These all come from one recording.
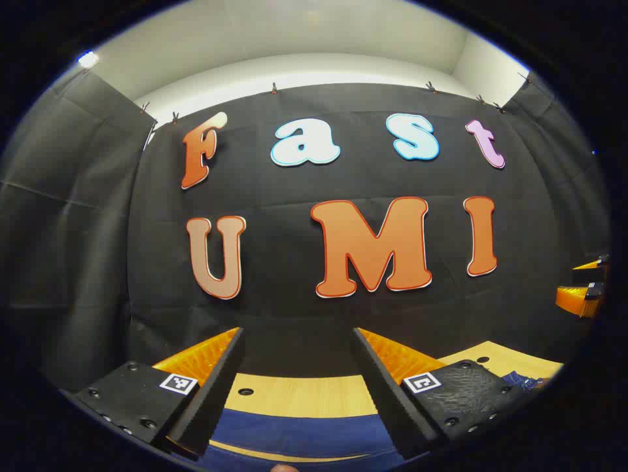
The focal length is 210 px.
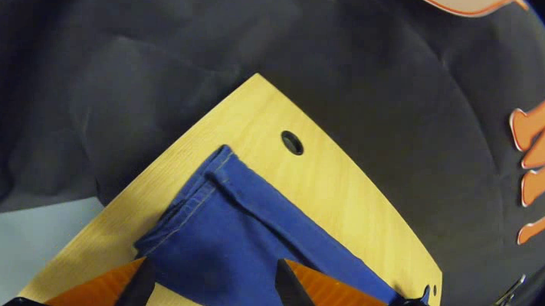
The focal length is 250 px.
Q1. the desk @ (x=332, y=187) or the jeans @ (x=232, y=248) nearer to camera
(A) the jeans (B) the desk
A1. (A)

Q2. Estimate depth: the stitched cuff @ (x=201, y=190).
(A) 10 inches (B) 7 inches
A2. (A)

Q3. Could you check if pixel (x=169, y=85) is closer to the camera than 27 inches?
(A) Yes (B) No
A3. (A)

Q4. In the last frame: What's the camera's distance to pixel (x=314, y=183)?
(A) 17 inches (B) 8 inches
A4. (A)

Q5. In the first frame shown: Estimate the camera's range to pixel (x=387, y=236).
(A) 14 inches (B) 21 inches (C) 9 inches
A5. (B)

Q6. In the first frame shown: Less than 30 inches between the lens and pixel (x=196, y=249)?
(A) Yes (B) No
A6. (A)

